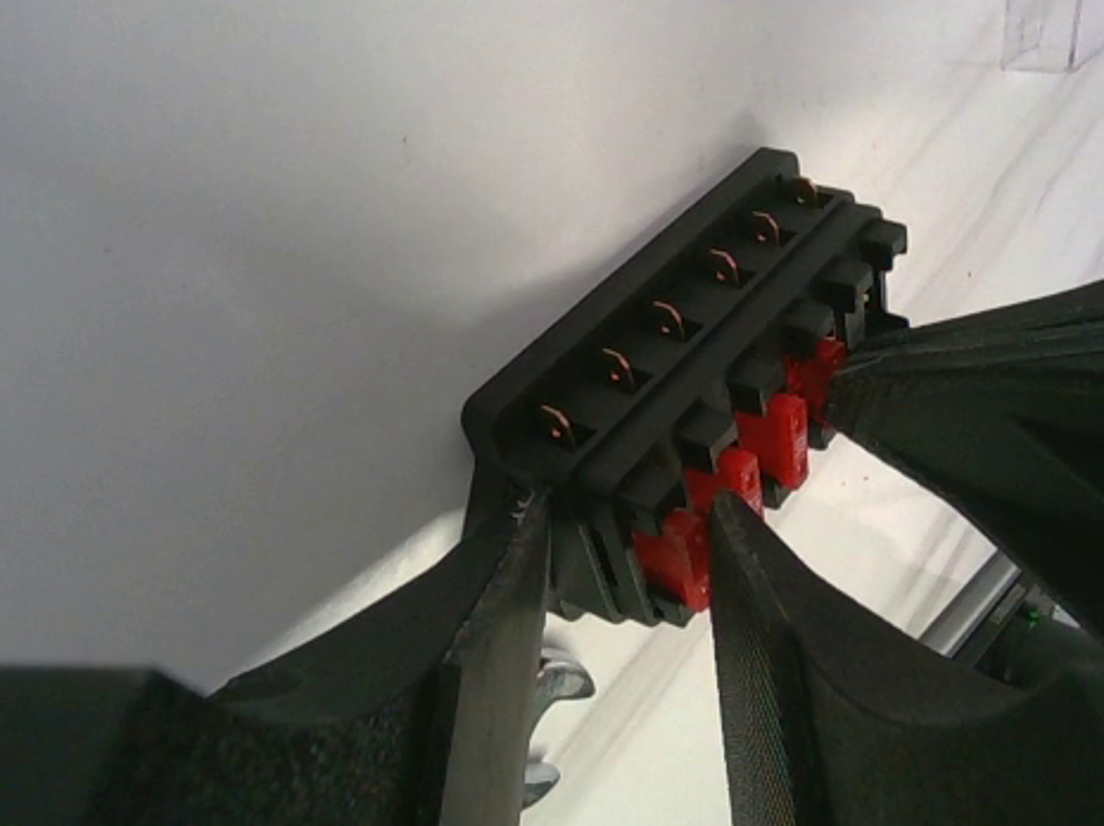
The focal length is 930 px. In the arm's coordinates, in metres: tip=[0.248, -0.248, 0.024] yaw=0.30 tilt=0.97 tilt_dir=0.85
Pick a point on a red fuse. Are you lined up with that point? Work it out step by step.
Red fuse: at (777, 433)
Spot straight below the gripper: (587, 500)
Gap right in the picture ≈ 0.033 m
Gap up in the picture ≈ 0.002 m
Picture right, in the arm's axes = (cos(yaw), sin(yaw)) = (cos(0.30), sin(0.30)) = (0.955, 0.296)
Picture up, in the arm's axes = (-sin(yaw), cos(yaw)) = (-0.296, 0.955)
Move = gap right · picture right + gap up · picture up = 0.033 · (0.955, 0.296) + 0.002 · (-0.296, 0.955) = (0.031, 0.012) m
New position = tip + move = (0.248, -0.248) + (0.031, 0.012) = (0.279, -0.236) m
Distance to move = √(0.031² + 0.012²) = 0.033 m
Lined up (within 0.02 m)? 0.033 ≥ 0.02, so no
